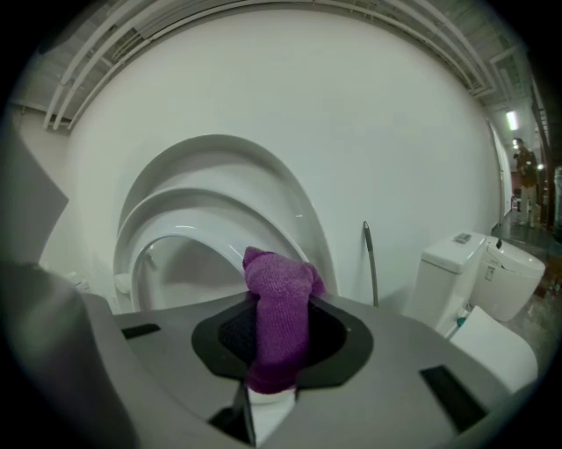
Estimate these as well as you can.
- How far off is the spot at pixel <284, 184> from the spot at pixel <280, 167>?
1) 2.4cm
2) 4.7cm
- 1
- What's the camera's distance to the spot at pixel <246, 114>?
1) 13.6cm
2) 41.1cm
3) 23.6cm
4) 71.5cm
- 2
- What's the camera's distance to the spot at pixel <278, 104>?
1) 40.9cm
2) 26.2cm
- 1
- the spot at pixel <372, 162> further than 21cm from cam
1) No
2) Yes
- 2
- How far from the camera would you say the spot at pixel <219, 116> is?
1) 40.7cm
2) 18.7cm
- 1
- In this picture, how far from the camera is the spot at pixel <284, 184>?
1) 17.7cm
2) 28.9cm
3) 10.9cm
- 1
